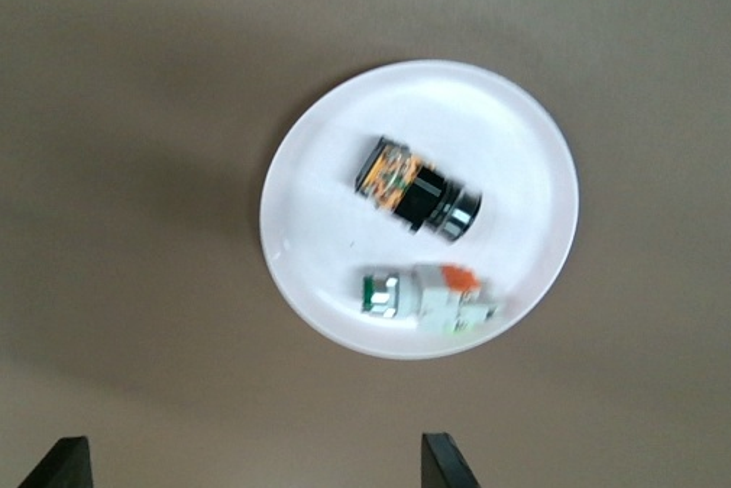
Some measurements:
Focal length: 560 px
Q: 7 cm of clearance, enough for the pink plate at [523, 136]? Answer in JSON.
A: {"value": false}
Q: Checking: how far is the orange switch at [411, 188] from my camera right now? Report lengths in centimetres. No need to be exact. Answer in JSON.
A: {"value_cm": 31}
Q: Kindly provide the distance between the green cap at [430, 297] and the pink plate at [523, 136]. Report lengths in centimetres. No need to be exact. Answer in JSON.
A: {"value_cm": 11}
